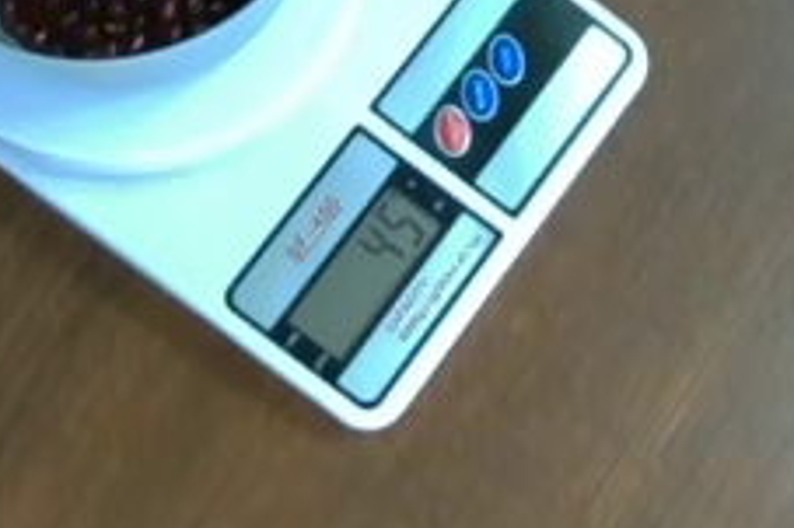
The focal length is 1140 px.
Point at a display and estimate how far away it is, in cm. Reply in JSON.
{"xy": [369, 270], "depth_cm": 34.0}
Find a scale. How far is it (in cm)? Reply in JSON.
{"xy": [320, 169], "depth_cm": 34.3}
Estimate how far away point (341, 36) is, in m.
0.348
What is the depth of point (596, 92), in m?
0.356
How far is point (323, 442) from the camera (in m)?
0.348
